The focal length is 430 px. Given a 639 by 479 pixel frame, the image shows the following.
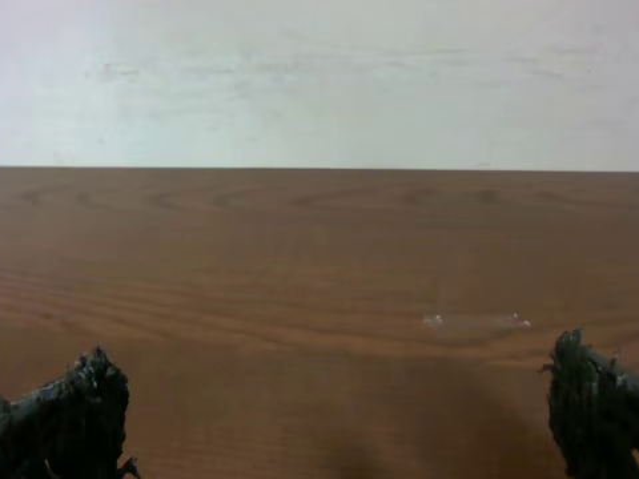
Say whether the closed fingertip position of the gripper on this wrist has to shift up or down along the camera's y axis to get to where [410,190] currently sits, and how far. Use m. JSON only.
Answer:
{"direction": "up", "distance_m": 0.096}

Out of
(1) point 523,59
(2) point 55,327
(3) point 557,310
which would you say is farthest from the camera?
(1) point 523,59

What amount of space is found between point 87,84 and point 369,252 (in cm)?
48.5

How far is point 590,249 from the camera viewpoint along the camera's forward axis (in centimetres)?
41.1

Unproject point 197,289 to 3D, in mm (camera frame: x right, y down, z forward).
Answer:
(-114, 47, 406)

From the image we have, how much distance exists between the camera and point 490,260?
0.41 metres

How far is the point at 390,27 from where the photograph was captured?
51.9 centimetres

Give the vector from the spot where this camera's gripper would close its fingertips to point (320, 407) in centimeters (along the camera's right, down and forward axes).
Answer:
(-0.1, 7.7, 19.2)

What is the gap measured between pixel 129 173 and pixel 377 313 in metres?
0.48

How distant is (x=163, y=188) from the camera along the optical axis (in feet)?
1.99

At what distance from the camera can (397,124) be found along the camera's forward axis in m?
0.58

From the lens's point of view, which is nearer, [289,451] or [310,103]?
[289,451]

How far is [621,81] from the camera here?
509mm

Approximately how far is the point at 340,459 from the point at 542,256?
276mm

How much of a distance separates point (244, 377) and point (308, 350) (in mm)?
51

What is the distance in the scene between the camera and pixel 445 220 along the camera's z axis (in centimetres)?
47.8

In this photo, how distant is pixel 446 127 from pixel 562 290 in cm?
28.4

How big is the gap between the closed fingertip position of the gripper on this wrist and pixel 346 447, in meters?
0.19

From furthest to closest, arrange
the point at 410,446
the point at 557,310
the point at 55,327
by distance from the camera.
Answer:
the point at 55,327, the point at 557,310, the point at 410,446

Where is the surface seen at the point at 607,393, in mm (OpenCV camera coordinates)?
(51, 27, 75)

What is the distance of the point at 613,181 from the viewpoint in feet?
1.72

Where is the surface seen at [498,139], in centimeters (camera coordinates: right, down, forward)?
(23.7, -13.3, 56.7)

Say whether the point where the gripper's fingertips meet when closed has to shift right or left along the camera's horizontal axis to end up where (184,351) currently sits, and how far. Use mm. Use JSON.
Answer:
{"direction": "left", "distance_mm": 107}

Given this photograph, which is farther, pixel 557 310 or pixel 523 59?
pixel 523 59

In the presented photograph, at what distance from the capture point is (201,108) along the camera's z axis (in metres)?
0.61

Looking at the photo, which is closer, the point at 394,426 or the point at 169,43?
the point at 394,426

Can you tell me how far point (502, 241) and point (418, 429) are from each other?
237 millimetres
